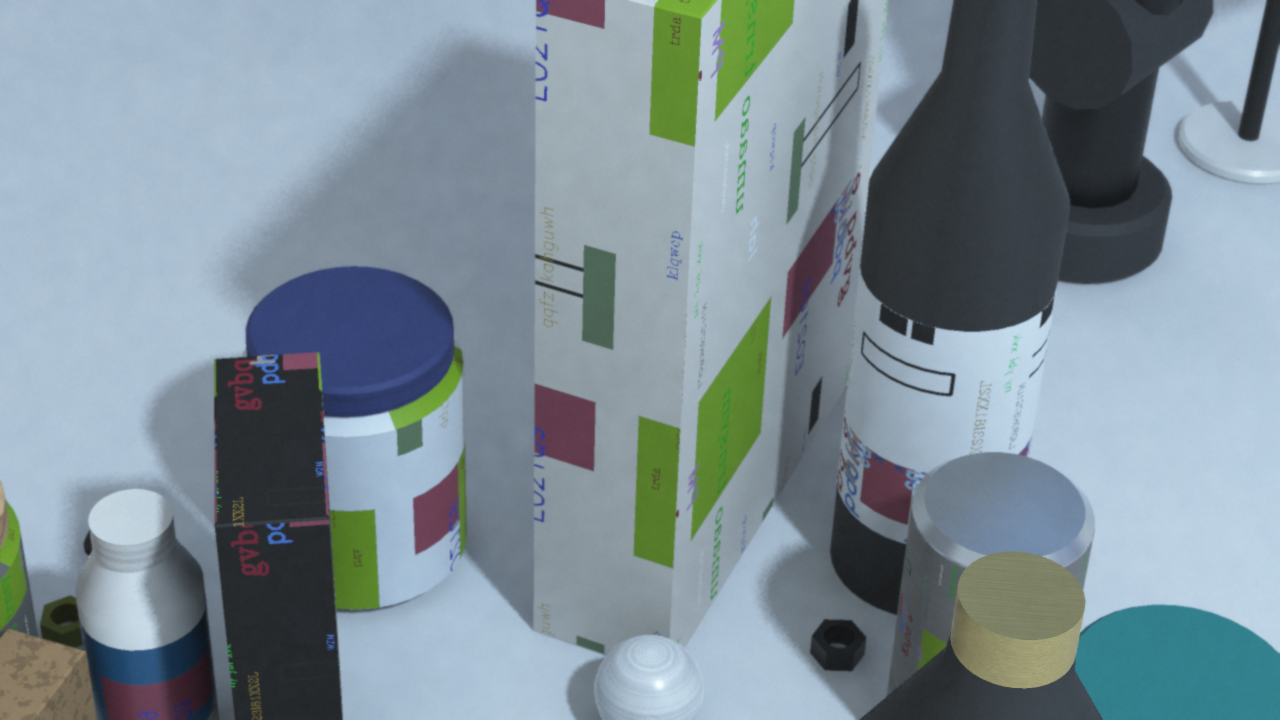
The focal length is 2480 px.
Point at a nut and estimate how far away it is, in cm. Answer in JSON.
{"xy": [840, 636], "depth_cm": 100.4}
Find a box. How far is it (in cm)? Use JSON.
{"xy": [275, 538], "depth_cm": 82.1}
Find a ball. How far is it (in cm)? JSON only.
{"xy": [649, 681], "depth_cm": 93.4}
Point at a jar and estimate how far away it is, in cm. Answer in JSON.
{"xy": [380, 423], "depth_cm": 95.1}
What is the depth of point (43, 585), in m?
1.019
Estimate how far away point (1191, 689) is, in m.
0.793
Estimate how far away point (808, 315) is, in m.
1.035
